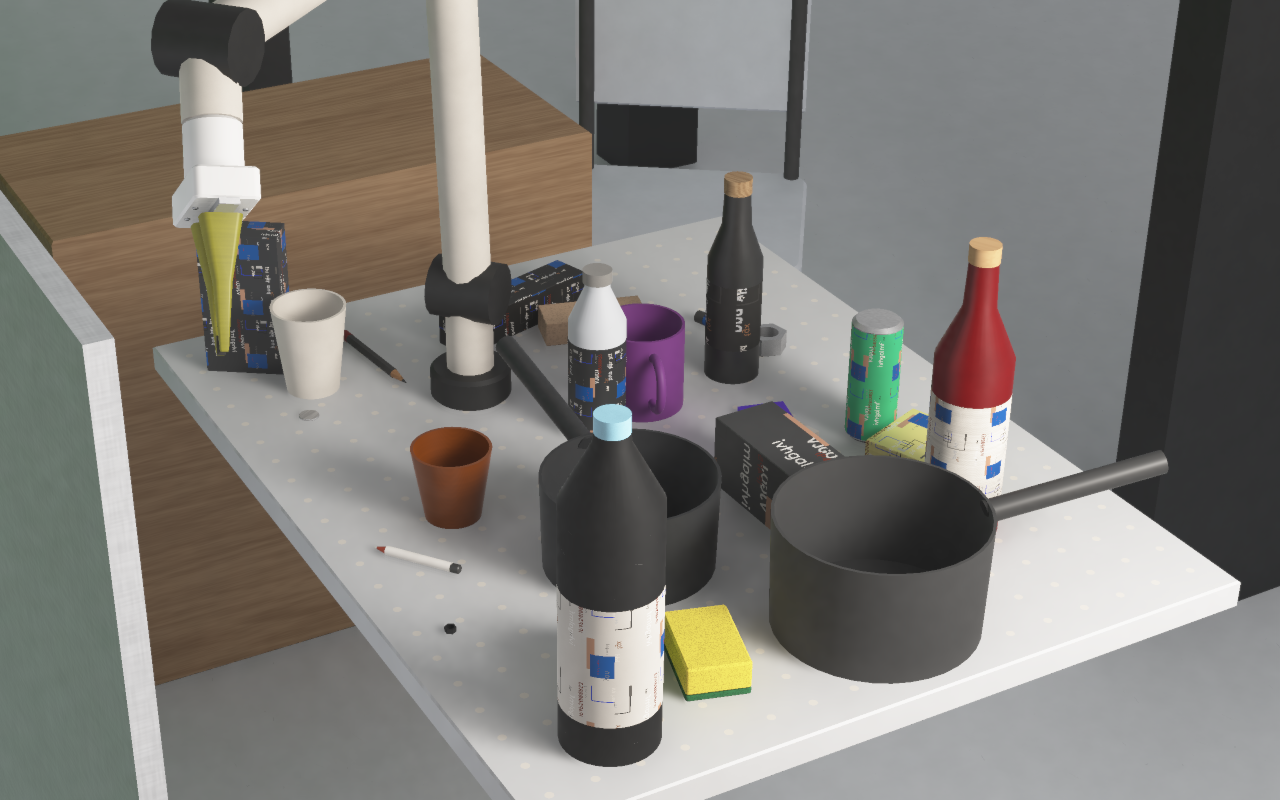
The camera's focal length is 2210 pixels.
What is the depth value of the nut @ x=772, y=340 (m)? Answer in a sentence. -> The camera sees the nut @ x=772, y=340 at a depth of 2.45 metres.
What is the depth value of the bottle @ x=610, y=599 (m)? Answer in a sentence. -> The camera sees the bottle @ x=610, y=599 at a depth of 1.74 metres.
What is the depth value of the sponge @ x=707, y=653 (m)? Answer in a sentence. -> The camera sees the sponge @ x=707, y=653 at a depth of 1.91 metres.
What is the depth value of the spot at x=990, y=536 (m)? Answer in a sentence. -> The camera sees the spot at x=990, y=536 at a depth of 1.93 metres.
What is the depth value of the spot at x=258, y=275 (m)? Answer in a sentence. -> The camera sees the spot at x=258, y=275 at a depth of 2.35 metres.
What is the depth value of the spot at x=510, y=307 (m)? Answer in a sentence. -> The camera sees the spot at x=510, y=307 at a depth of 2.47 metres.
